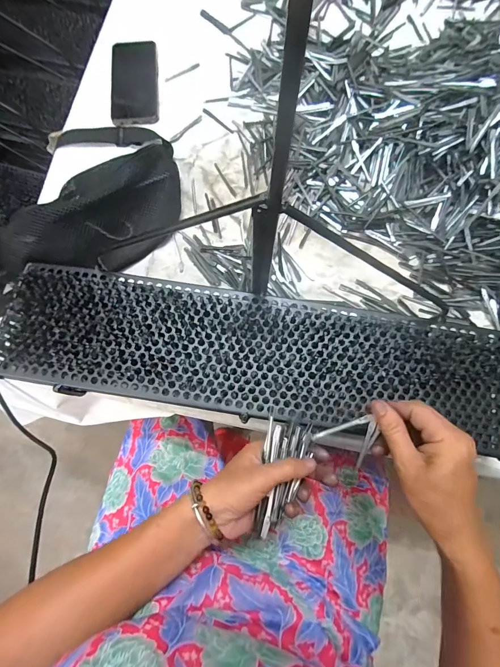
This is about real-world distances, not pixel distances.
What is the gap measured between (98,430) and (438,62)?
45.12 inches

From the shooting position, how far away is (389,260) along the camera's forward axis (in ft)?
1.608

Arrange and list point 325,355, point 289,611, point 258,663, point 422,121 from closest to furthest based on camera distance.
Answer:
point 258,663 < point 289,611 < point 325,355 < point 422,121

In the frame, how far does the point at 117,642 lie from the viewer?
23.1 cm

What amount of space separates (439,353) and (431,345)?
0.013 m

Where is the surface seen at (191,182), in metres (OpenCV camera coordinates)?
(-0.090, -0.233, 0.516)

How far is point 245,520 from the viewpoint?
323mm

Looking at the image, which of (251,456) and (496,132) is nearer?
(251,456)

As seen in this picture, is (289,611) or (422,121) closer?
(289,611)

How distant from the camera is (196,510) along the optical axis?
0.299 m

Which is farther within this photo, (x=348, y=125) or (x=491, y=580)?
(x=348, y=125)

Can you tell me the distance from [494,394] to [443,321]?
0.097m

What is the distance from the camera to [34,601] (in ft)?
0.895

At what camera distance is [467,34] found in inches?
19.94

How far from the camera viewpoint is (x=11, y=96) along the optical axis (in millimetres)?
779

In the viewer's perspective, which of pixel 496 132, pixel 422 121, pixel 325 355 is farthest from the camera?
pixel 422 121

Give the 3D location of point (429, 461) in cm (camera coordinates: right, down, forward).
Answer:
(14.6, 10.4, 27.1)

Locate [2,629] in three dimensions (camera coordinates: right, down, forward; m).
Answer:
(-0.192, 0.230, 0.260)

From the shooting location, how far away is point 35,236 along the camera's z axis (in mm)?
414

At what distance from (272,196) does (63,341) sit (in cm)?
29.0

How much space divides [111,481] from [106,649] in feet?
0.825

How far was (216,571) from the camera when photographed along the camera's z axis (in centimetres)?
32.3

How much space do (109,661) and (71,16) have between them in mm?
1251
